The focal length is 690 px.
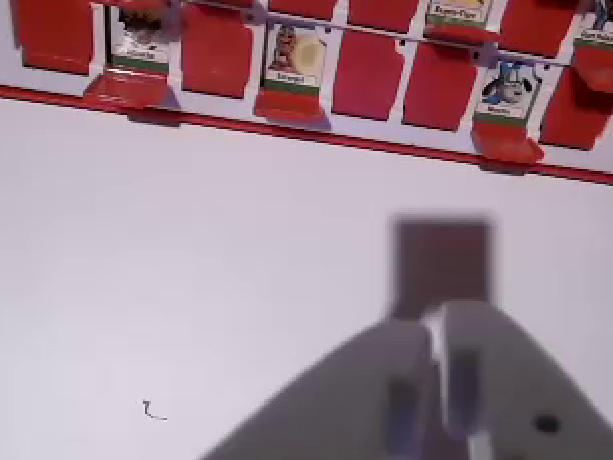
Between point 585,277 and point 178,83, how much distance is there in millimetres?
204

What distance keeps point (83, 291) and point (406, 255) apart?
140 mm

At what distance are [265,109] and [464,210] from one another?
103 millimetres

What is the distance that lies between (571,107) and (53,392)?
0.25m

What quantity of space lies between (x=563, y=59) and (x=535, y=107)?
2.3 centimetres

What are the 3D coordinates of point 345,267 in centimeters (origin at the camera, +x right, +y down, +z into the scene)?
(1.8, 1.7, 31.1)

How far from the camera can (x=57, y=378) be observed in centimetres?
29.3

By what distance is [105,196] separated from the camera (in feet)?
1.01

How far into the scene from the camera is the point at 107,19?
0.28 m

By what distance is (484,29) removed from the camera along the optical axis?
281 mm

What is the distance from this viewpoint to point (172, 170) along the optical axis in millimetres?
311

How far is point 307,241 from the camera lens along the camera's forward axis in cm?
31.1

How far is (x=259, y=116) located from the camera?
302 mm

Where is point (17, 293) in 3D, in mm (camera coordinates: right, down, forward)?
(-119, 26, 297)

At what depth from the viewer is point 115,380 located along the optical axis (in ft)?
0.97

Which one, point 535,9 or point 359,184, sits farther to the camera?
point 359,184

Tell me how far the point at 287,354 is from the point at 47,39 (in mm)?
161

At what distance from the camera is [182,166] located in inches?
12.27

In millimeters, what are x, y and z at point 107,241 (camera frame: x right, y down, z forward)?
(-84, 5, 304)
